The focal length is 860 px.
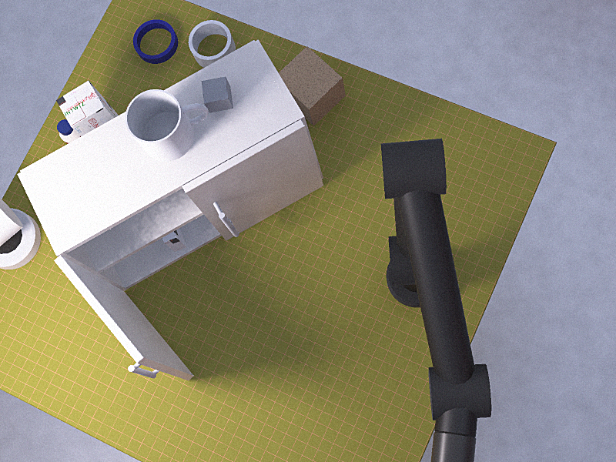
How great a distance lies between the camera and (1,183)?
2.811 m

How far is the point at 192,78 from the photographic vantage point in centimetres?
147.8

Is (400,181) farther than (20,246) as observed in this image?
No

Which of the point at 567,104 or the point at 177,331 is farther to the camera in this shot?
the point at 567,104

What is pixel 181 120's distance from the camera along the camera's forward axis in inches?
53.87

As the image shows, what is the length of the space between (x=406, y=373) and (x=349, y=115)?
54.1cm

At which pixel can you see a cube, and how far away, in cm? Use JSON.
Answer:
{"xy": [217, 95], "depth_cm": 141.9}

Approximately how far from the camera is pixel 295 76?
1724mm

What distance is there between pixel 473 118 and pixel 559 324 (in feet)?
3.213

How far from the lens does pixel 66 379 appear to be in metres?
1.714

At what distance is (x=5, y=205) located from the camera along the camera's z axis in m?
1.717

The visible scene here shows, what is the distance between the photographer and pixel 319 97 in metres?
1.707

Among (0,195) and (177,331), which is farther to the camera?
(0,195)

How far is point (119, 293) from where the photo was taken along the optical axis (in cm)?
166.6

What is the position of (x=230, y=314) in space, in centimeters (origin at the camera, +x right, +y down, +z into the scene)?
(-15.3, 16.5, 170.9)

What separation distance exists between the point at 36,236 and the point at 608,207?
1659 millimetres

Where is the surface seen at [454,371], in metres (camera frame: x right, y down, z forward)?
(0.241, 0.231, 1.417)

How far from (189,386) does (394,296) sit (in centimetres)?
43.7
